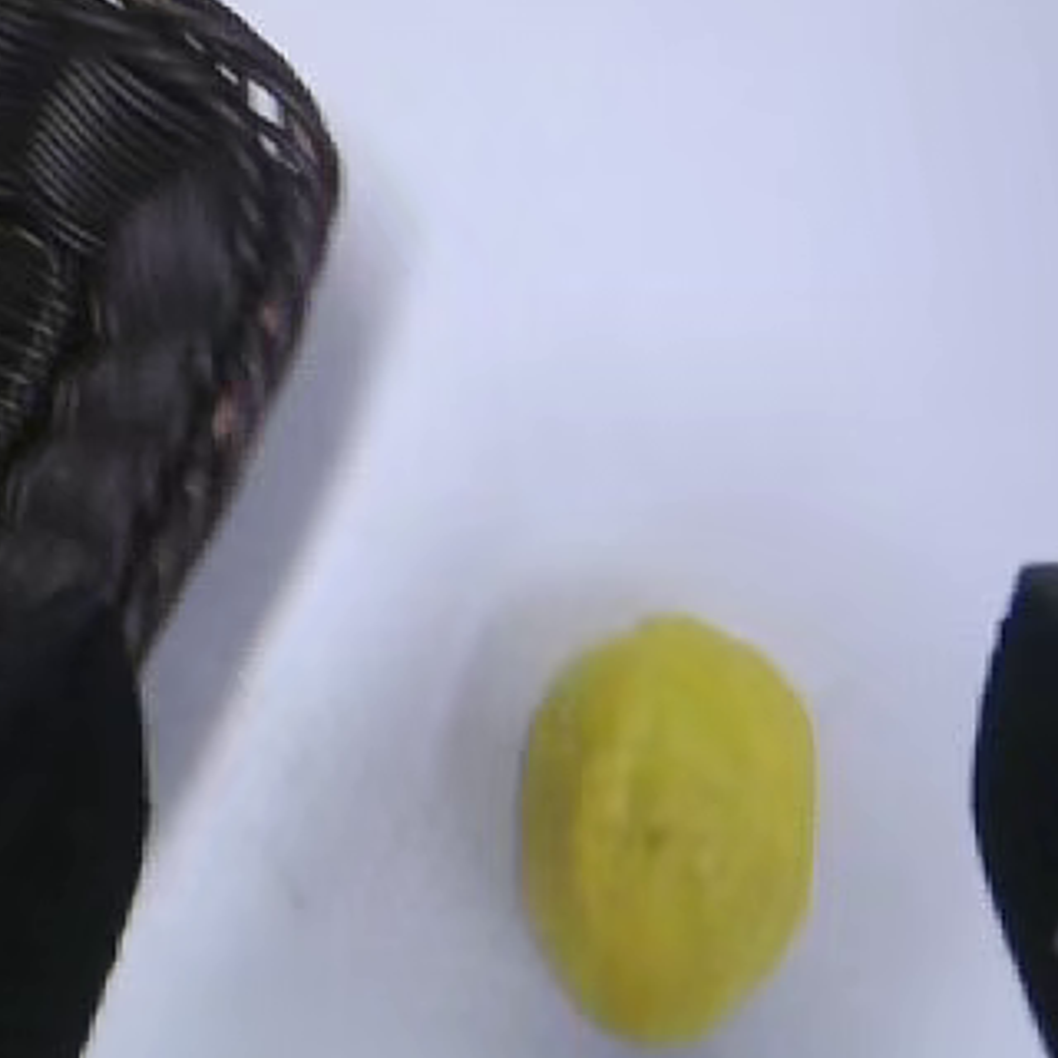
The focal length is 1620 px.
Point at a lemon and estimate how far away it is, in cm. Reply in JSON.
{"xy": [672, 755], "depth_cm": 30.5}
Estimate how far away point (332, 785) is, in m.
0.345
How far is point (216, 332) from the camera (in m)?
0.285
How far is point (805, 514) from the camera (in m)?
0.360
